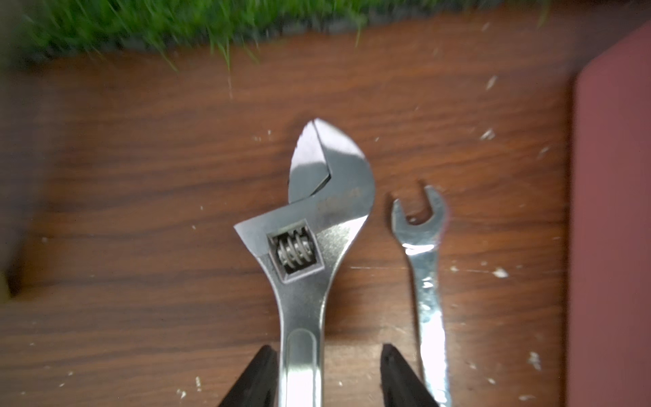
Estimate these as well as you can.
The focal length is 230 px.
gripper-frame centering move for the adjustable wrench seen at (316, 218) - Left by 0.2 inches and up by 1.5 inches
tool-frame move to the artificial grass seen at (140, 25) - Left by 3.3 inches, up by 4.5 inches and forward by 2.7 inches
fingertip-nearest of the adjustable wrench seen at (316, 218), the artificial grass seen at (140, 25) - The adjustable wrench
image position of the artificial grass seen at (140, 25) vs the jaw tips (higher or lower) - Higher
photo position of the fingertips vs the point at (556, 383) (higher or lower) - Higher
